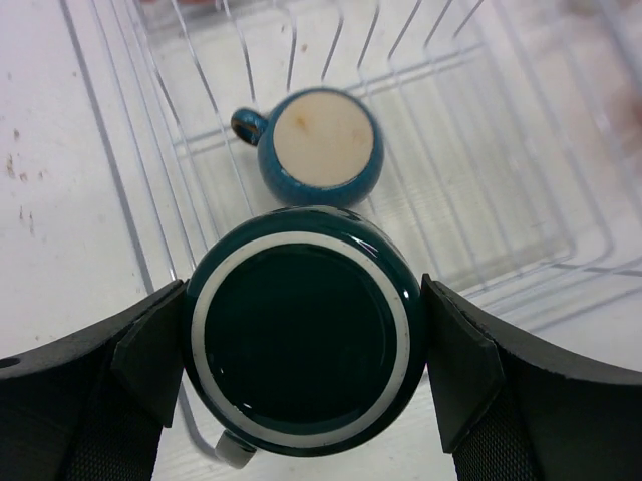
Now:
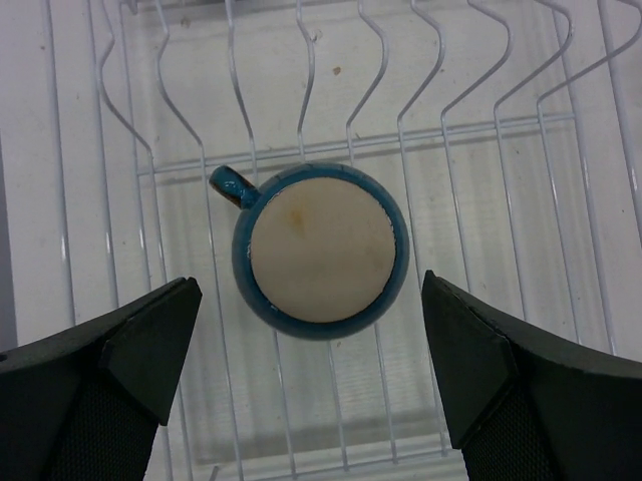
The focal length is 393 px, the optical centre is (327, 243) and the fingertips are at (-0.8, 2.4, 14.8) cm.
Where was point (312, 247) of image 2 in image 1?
[315, 138]
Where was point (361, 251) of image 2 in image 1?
[349, 134]
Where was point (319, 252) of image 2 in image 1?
[320, 140]
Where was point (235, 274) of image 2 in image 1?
[263, 174]
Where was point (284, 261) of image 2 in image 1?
[298, 150]
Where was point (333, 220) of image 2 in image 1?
[326, 119]
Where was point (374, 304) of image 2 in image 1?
[365, 171]
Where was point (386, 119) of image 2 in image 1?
[349, 76]
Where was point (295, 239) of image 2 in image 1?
[302, 135]
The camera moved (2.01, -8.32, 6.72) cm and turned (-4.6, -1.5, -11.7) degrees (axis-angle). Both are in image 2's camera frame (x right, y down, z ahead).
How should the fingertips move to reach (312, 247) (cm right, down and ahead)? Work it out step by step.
Same point in image 1: (315, 138)
Lens distortion: small
Corrected for the turn = (315, 138) rotated by (4.6, 1.5, 11.7) degrees = (350, 104)
Parallax in y = 104 - 247 = -143 px
Pixels from centre = 104 - 243 = -139 px
Depth = (focal length * move down - pixels from centre * move ahead) / parallax = (393 * (-8.32) - (-139) * 6.72) / (-143) = (-3269.76 - (-934.08)) / (-143) = -2335.68 / (-143) = 16.3 cm
Right of the camera = (x - centre x) * depth / focal length = (312 - 327) * 16.3 / 393 = -0.6 cm
Down from the camera = (y - centre y) * depth / focal length = (247 - 243) * 16.3 / 393 = 0.2 cm
Offset = (right, down, depth) - fingertips = (-0.6, 0.2, 16.3) - (-0.8, 2.4, 14.8) = (0.2, -2.2, 1.5) cm
Is that point where the fingertips would close? no
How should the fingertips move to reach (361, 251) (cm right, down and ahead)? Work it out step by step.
Same point in image 1: (349, 134)
Lens distortion: small
Corrected for the turn = (349, 134) rotated by (4.6, 1.5, 11.7) degrees = (386, 107)
Parallax in y = 107 - 251 = -144 px
Pixels from centre = 107 - 243 = -136 px
Depth = (focal length * move down - pixels from centre * move ahead) / parallax = (393 * (-8.32) - (-136) * 6.72) / (-144) = (-3269.76 - (-913.92)) / (-144) = -2355.84 / (-144) = 16.4 cm
Right of the camera = (x - centre x) * depth / focal length = (361 - 327) * 16.4 / 393 = 1.4 cm
Down from the camera = (y - centre y) * depth / focal length = (251 - 243) * 16.4 / 393 = 0.3 cm
Offset = (right, down, depth) - fingertips = (1.4, 0.3, 16.4) - (-0.8, 2.4, 14.8) = (2.2, -2.1, 1.6) cm
Is that point where the fingertips would close? no
